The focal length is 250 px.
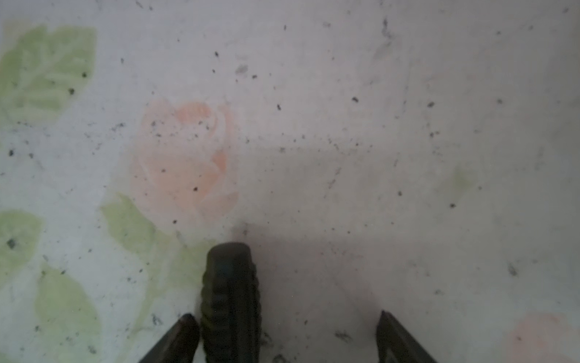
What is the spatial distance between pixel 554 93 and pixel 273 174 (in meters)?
0.101

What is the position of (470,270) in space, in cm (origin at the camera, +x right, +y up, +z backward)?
(6.7, -3.1, -9.2)

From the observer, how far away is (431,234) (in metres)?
0.091

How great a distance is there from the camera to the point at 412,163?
0.089 meters

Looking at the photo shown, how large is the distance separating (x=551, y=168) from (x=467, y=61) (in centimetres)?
4.7

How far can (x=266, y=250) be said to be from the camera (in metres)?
0.093

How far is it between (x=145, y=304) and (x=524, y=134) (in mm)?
152

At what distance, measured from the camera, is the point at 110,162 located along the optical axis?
0.297 ft

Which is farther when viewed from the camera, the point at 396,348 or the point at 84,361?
the point at 84,361

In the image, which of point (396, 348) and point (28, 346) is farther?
point (28, 346)

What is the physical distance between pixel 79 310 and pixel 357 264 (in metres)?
0.111

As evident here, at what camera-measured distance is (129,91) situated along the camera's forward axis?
0.089m

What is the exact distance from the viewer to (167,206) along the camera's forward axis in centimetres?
9.2

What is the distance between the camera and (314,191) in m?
0.091

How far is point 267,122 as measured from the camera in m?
0.089

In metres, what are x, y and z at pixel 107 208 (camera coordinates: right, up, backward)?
(-0.069, -0.010, -0.092)

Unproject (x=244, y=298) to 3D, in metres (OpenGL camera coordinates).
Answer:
(-0.015, -0.036, -0.080)

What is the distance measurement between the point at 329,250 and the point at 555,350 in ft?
0.305

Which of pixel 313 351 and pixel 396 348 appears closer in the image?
pixel 396 348

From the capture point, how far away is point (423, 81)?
8.7 centimetres

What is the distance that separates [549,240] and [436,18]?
8.5 centimetres
